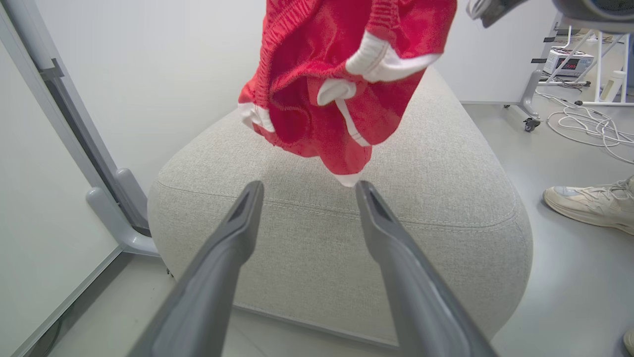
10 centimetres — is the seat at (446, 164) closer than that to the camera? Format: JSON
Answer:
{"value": false}
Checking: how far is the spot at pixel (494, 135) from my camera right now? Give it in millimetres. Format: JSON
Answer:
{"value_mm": 1082}
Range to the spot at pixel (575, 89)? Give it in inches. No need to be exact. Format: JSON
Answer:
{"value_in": 61}
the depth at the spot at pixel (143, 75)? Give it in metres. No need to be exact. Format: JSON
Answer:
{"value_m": 0.62}
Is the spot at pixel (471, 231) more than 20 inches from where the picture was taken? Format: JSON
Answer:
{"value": false}
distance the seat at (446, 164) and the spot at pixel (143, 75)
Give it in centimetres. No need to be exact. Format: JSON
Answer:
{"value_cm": 73}
